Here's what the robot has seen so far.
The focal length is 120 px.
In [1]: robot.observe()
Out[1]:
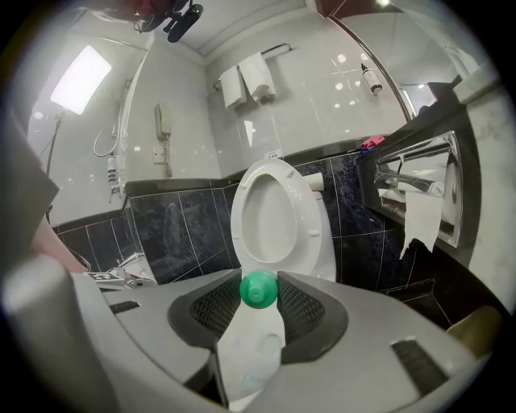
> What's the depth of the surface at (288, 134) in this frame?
Around 22.7 inches.
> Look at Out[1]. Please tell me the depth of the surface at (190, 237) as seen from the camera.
Estimated at 22.5 inches.
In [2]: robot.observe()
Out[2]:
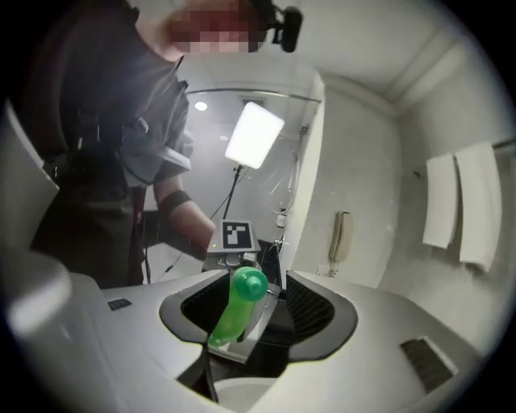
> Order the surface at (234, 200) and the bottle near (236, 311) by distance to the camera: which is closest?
The bottle near (236, 311) is closer.
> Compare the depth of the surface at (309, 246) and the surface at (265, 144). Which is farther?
It's the surface at (265, 144).
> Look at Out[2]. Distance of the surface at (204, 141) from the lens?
Looks like 51.5 inches.
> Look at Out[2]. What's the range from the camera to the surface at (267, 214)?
It's roughly 48.0 inches from the lens.
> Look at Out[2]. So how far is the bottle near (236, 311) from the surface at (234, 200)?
Just about 46.9 inches.
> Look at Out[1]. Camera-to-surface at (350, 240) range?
The camera is 20.7 inches from the surface at (350, 240).
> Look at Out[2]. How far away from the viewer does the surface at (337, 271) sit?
Its depth is about 18.3 inches.
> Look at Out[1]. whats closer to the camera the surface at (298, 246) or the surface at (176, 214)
The surface at (298, 246) is nearer the lens.
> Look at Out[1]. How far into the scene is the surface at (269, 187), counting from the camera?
I'd estimate 18.2 inches.
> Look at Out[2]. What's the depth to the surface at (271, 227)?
I'd say 48.4 inches.
